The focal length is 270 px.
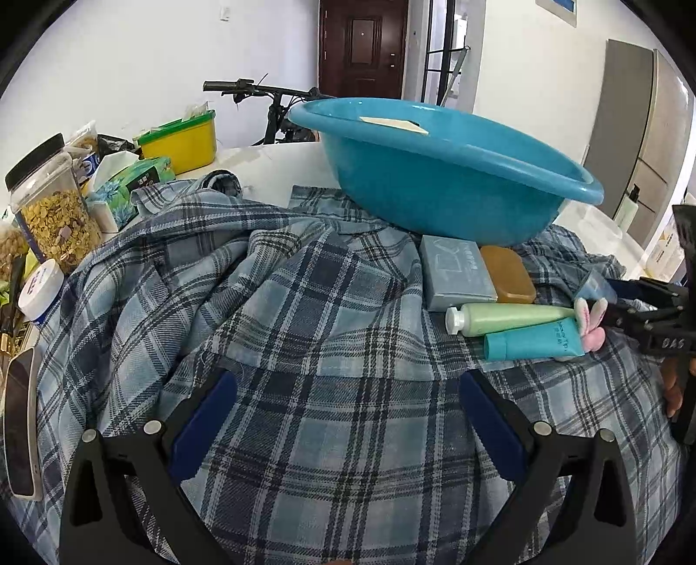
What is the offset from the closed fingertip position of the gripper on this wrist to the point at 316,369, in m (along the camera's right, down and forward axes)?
(-0.017, 0.006, 0.009)

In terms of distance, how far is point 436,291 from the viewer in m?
0.162

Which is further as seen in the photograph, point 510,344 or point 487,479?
point 510,344

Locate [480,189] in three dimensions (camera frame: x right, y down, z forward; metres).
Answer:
(0.086, -0.068, 0.149)

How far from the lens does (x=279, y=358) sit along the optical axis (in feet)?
0.475

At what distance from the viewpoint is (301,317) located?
16.2cm

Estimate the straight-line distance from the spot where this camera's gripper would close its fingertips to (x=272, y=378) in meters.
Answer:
0.043

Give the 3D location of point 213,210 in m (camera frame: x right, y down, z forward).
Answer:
(-0.103, -0.064, 0.179)

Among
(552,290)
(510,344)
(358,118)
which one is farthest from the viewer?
(358,118)

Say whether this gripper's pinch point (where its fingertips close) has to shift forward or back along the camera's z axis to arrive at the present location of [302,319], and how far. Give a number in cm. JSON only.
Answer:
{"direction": "forward", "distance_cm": 3.2}

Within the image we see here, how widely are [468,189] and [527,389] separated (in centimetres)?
13.3

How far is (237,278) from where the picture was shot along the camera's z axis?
14.4 centimetres

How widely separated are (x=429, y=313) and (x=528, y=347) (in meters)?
0.071

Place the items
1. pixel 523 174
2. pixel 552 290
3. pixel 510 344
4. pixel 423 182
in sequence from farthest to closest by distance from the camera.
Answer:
pixel 552 290, pixel 423 182, pixel 510 344, pixel 523 174

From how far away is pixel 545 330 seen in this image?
0.435 ft

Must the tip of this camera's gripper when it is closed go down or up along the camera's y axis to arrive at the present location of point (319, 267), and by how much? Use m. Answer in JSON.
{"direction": "up", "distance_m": 0.051}

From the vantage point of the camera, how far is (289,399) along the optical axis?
12.9cm

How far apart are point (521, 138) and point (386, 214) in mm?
283

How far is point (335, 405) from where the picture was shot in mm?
128

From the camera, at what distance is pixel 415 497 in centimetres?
9.4

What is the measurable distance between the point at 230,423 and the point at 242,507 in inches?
1.76

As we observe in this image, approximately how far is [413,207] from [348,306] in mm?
91

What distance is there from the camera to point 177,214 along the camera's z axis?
0.164 metres

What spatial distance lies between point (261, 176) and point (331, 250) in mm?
227

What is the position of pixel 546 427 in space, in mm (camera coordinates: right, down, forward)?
(62, 42, 58)

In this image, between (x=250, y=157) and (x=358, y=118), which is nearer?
(x=358, y=118)

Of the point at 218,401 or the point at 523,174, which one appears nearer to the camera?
the point at 218,401
